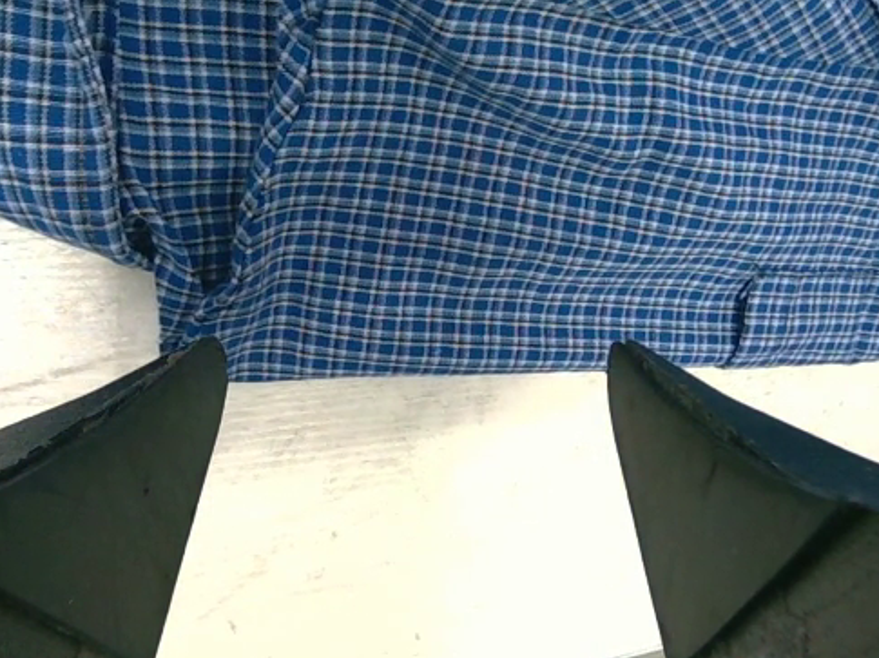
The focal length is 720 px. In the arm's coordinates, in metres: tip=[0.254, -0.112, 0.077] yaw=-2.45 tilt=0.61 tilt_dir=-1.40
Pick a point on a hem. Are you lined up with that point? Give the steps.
Hem: at (499, 356)
Spot straight below the gripper: (361, 267)
Offset right in the picture ≈ 0.040 m
Offset up in the picture ≈ -0.030 m
Picture right, in the arm's axes = (cos(yaw), sin(yaw)) = (cos(-2.45), sin(-2.45)) = (-0.770, -0.638)
Picture up, in the arm's axes = (-sin(yaw), cos(yaw)) = (0.638, -0.770)
Move = offset right × picture right + offset up × picture up = 0.040 × (-0.770, -0.638) + (-0.030) × (0.638, -0.770) = (-0.050, -0.002) m
New position = tip + move = (0.254, -0.112) + (-0.050, -0.002) = (0.204, -0.114) m
Distance to move = √((-0.050)² + (-0.002)²) = 0.050 m
Lined up (within 0.02 m)? 0.050 ≥ 0.02, so no
